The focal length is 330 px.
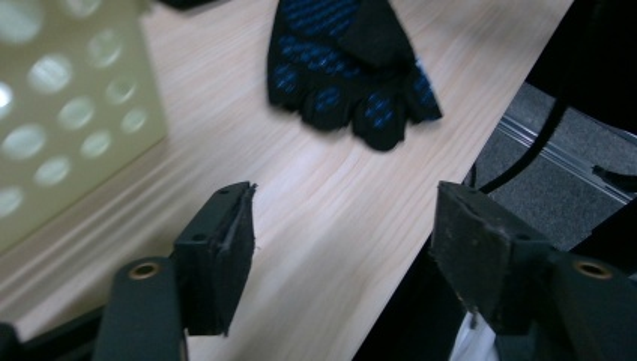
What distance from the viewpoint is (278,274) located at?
0.397 ft

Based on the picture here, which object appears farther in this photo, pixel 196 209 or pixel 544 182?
pixel 544 182

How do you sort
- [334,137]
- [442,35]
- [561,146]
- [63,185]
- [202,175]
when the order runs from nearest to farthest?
[63,185]
[202,175]
[334,137]
[442,35]
[561,146]

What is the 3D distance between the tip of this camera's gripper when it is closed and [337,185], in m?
0.03

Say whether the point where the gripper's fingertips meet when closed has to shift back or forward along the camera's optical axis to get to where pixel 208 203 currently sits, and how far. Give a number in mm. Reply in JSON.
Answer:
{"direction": "back", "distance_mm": 31}

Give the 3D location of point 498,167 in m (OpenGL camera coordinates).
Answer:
(0.571, 0.041, -1.033)

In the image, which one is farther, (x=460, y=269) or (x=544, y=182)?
(x=544, y=182)

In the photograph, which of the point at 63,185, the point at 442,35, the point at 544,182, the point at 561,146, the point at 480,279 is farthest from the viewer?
the point at 561,146

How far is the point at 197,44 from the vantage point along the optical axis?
176 mm

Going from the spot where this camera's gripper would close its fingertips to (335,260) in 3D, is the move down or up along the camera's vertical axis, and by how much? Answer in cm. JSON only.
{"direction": "down", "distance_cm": 2.4}

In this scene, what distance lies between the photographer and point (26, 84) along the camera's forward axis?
8.0 centimetres

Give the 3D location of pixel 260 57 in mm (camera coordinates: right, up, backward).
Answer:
(-32, 68, -180)

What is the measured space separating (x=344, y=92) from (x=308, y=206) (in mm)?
64

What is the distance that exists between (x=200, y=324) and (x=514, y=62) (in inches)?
9.83

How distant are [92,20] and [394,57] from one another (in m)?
0.14

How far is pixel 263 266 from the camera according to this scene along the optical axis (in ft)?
0.40

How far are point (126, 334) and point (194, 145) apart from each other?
104mm

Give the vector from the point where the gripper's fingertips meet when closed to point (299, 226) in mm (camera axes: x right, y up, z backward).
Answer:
(-17, -11, -19)

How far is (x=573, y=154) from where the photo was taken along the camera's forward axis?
115.6 cm

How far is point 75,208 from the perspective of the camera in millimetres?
120

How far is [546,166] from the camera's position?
43.14 inches

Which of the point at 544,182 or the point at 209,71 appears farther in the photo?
the point at 544,182

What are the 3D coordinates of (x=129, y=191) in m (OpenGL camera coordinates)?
(-0.074, -0.004, -0.127)

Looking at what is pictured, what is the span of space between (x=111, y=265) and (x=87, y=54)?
0.226 ft

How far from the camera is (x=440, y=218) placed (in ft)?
0.30

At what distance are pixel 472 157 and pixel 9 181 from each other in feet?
0.61

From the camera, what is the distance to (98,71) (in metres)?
0.09
